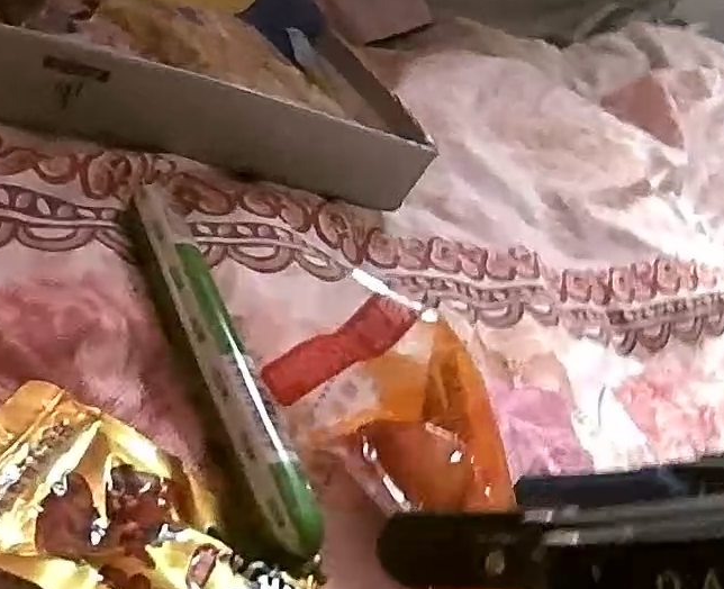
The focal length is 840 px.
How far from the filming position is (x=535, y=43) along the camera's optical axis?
2.210ft

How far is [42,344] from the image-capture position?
20.6cm

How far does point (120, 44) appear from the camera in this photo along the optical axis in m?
0.341

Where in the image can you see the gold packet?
(114,535)

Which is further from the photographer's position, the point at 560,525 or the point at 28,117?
the point at 28,117

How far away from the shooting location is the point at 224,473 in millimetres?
208

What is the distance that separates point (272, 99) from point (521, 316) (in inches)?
5.56

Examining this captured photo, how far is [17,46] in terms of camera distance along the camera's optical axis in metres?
0.244

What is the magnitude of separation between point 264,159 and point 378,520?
0.160 m

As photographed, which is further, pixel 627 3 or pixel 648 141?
pixel 627 3

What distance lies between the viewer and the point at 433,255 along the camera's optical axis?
1.211 ft

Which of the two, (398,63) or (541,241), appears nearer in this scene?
(541,241)

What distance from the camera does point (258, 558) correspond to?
19.0cm

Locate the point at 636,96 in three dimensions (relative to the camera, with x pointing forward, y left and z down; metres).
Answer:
(0.616, -0.215, -0.159)

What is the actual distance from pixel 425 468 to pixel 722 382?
0.882 ft

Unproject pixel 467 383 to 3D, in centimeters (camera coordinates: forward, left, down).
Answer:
(23.7, -3.0, 2.5)

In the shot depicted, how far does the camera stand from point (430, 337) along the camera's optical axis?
0.235m

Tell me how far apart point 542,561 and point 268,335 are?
13.0 cm
